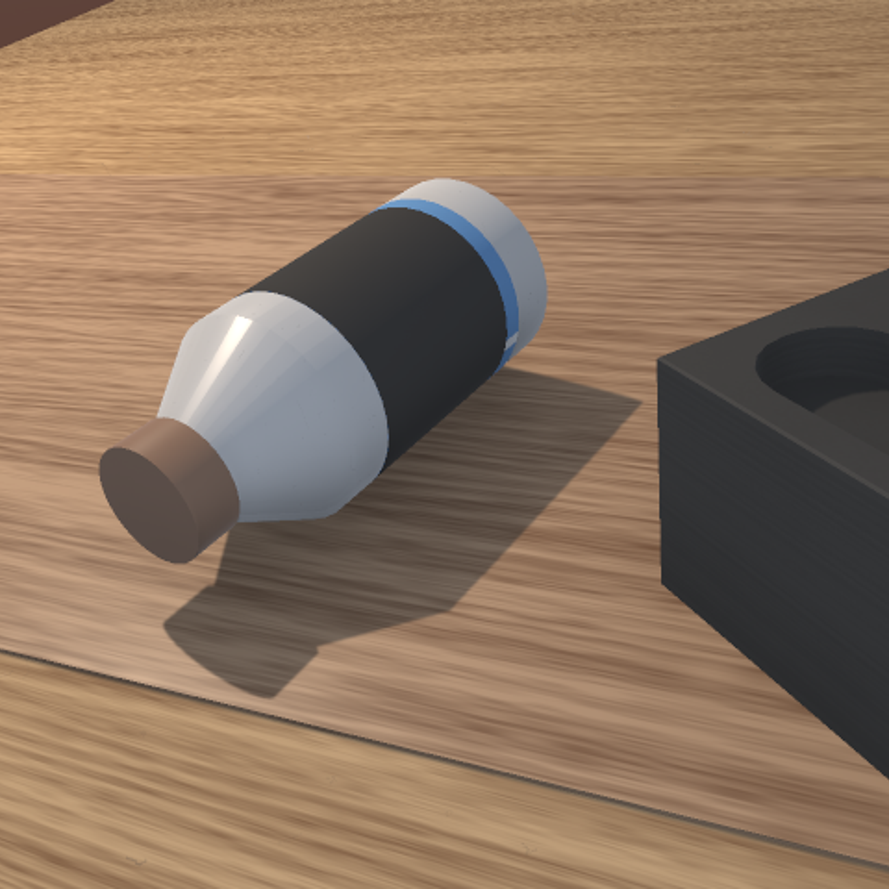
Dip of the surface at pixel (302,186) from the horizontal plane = 1°
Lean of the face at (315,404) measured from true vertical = 23°
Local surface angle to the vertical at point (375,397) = 14°
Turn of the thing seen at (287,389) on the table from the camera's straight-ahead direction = 39°
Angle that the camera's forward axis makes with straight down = 57°
